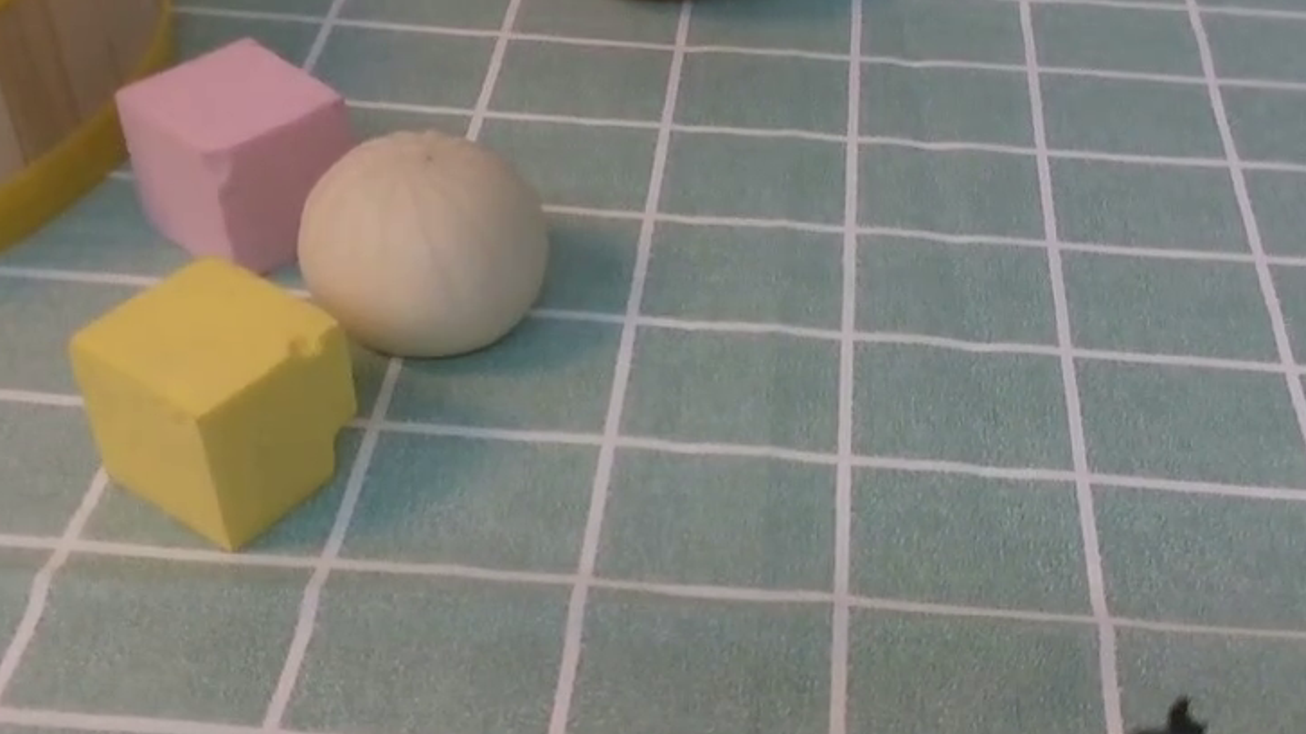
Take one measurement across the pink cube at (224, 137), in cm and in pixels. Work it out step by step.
Physical size ≈ 4.9 cm
Edge pixels: (172, 240), (270, 50)
Size in the image = sqrt((270 - 172)^2 + (240 - 50)^2) = 214 px
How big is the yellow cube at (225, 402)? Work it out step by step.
Physical size ≈ 4.9 cm
Edge pixels: (144, 294), (301, 502)
Size in the image = sqrt((301 - 144)^2 + (502 - 294)^2) = 261 px
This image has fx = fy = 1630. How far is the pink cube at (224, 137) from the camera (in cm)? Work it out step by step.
Distance = focal length * physical size / size in the image = 1630 * 4.9 / 214 = 37.3 cm
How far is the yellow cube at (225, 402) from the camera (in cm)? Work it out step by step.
Distance = focal length * physical size / size in the image = 1630 * 4.9 / 261 = 30.6 cm
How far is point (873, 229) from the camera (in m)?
0.394
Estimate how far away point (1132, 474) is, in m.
0.334
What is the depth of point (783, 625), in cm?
30.1
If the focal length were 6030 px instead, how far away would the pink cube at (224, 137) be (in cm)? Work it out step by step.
Distance = focal length * physical size / size in the image = 6030 * 4.9 / 214 = 138.1 cm
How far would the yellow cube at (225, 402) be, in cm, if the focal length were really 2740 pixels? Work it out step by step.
Distance = focal length * physical size / size in the image = 2740 * 4.9 / 261 = 51.4 cm
